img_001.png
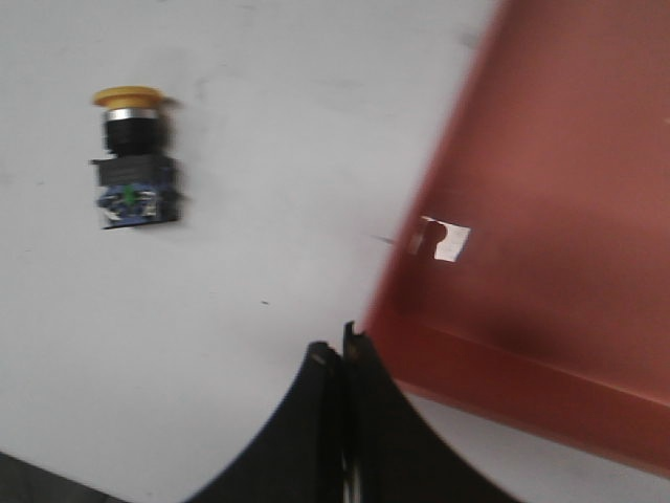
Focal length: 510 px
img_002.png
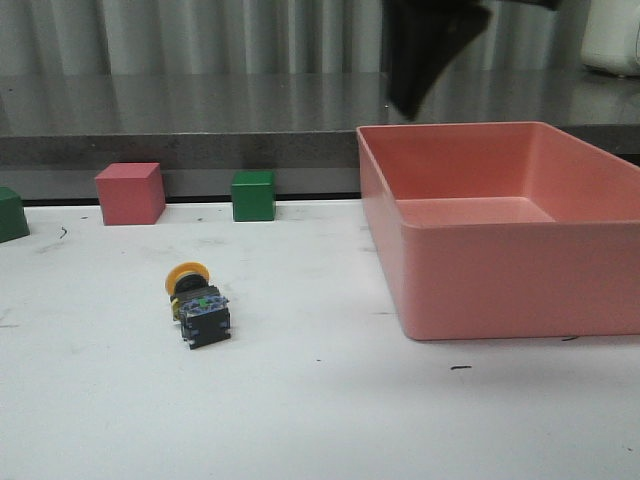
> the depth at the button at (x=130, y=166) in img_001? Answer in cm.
Its depth is about 28.8 centimeters.
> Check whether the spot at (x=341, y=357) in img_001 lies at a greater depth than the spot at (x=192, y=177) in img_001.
nope
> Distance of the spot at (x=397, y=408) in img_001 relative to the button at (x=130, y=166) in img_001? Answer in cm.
Looks like 24.8 centimeters.
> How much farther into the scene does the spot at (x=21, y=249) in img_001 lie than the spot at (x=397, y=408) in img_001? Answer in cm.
It's 24.8 centimeters deeper.
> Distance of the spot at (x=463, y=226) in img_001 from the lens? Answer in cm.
Maybe 29.4 centimeters.
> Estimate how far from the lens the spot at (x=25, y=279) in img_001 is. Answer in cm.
Approximately 33.2 centimeters.
